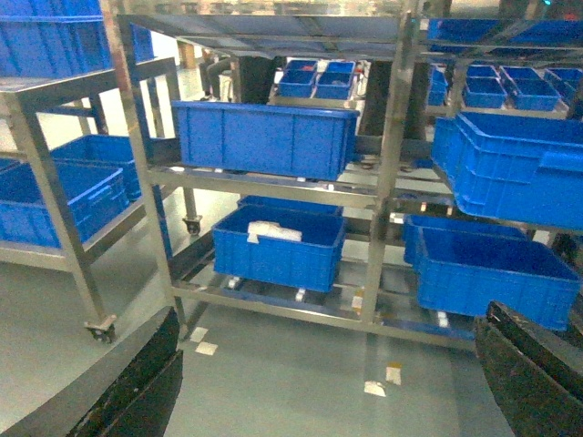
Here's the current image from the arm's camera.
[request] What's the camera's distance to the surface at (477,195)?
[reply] 724 millimeters.
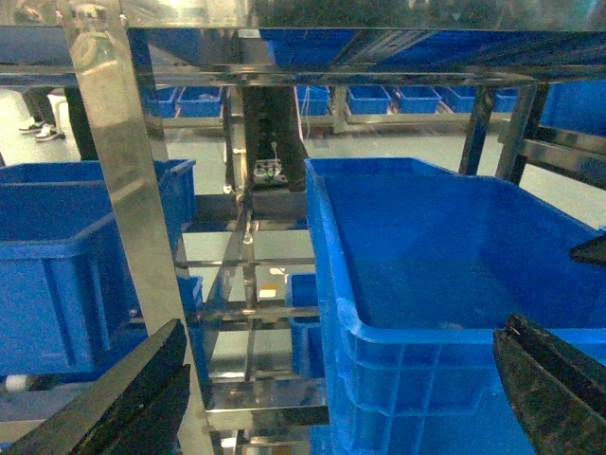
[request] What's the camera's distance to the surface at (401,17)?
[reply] 228 millimeters.
